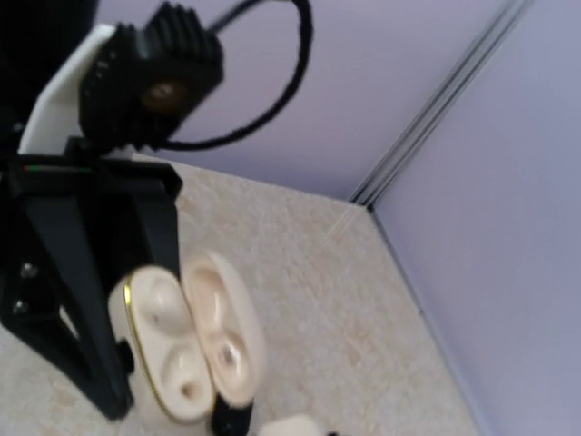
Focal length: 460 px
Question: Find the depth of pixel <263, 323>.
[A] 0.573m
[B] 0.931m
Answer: A

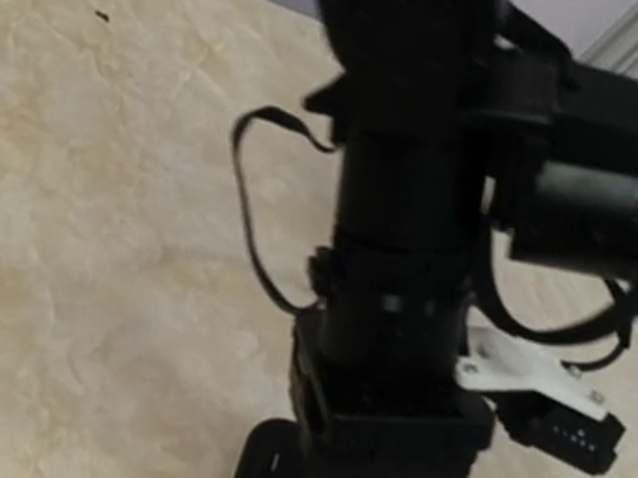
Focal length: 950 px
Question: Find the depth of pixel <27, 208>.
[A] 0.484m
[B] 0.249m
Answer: A

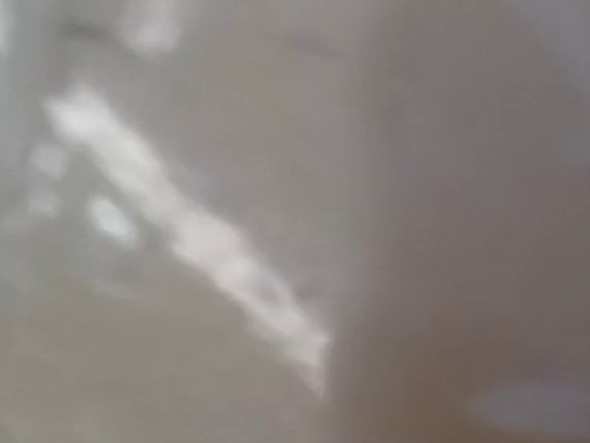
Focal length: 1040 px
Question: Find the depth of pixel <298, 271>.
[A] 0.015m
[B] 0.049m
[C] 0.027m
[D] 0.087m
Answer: D

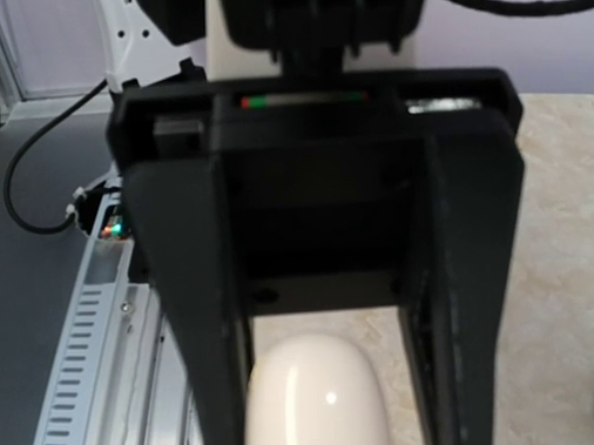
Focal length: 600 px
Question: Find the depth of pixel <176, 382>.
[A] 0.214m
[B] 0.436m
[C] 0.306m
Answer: B

